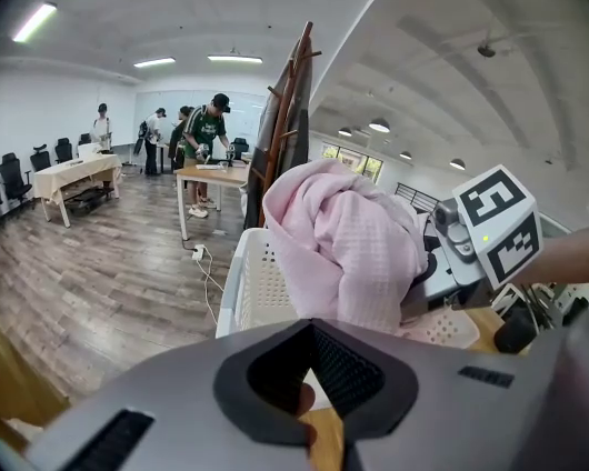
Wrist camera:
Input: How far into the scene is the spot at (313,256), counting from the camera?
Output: 0.13m
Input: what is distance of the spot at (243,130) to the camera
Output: 4.07m
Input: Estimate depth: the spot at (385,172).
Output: 5.07m
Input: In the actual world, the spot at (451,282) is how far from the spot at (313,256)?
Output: 0.13m
